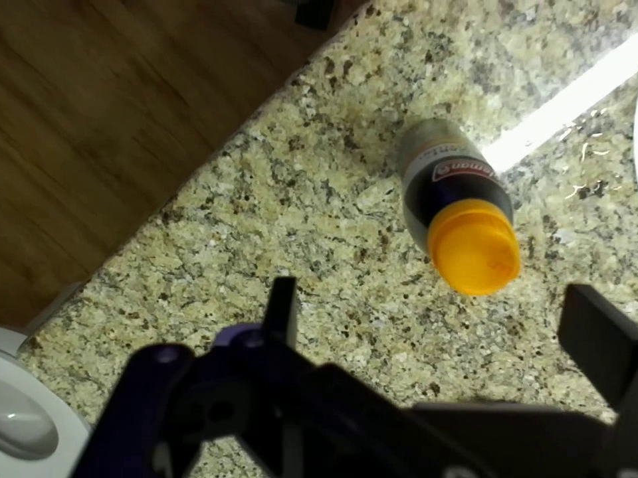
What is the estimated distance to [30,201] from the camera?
1.411 meters

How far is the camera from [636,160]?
34.3cm

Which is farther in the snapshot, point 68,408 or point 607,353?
point 68,408

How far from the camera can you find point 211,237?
0.413 metres

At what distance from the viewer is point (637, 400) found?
0.286ft

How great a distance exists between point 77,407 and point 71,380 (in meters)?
0.033

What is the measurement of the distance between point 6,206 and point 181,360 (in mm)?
1576

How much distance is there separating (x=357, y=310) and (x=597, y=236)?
19.9cm

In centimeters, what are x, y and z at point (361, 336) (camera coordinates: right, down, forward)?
(3.8, 8.6, 42.6)

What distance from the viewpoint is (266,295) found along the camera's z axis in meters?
0.425

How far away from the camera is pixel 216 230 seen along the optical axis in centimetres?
41.0

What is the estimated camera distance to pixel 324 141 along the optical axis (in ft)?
1.219

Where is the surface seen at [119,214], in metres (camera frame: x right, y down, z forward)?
(-0.554, -0.068, 1.392)

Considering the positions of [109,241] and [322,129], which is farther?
[109,241]

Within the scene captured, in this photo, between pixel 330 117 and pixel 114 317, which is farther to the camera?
pixel 114 317

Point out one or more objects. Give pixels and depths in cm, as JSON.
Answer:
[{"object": "yellow lid", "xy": [475, 249], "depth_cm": 20.2}]

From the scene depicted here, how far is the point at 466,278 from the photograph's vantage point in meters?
0.209

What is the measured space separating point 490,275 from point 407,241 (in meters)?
0.186
